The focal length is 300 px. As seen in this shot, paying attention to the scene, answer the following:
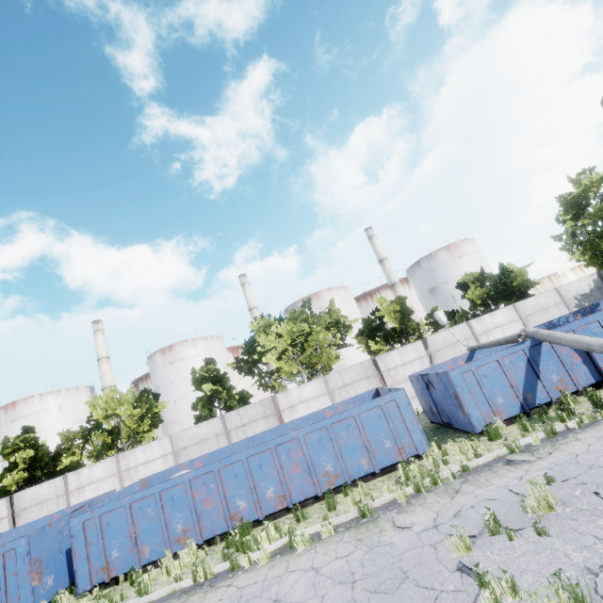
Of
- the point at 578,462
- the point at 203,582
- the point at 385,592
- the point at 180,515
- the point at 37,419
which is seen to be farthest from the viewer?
the point at 37,419

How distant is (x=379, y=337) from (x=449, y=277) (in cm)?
3819

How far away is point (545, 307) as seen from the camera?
18062mm

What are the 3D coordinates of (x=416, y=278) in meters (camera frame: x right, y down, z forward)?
(21.11, -4.22, 55.16)

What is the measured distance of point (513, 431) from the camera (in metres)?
9.41

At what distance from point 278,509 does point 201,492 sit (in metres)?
2.56

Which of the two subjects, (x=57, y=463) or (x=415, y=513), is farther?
(x=57, y=463)

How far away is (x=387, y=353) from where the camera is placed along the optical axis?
57.1 feet

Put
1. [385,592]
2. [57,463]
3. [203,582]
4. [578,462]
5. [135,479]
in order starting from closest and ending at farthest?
[385,592] < [578,462] < [203,582] < [135,479] < [57,463]

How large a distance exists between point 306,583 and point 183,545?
555 centimetres

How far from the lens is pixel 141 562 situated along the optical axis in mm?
9312

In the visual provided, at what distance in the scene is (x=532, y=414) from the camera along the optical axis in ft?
33.2

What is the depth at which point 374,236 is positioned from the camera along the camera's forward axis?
5303cm

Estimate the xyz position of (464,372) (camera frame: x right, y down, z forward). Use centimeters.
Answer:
(559, 245, 1038)

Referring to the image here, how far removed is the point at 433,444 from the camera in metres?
10.3

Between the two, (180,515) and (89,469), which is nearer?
(180,515)

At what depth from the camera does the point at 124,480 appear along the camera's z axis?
16.3 m

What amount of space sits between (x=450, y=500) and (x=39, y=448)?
28.6 meters

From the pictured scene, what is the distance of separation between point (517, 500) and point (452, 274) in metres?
49.9

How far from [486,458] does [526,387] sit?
143 inches

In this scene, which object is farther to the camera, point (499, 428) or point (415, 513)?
point (499, 428)

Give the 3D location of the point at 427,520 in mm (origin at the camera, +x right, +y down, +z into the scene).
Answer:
(2689, 4683, 6445)

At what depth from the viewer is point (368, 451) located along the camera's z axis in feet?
32.5
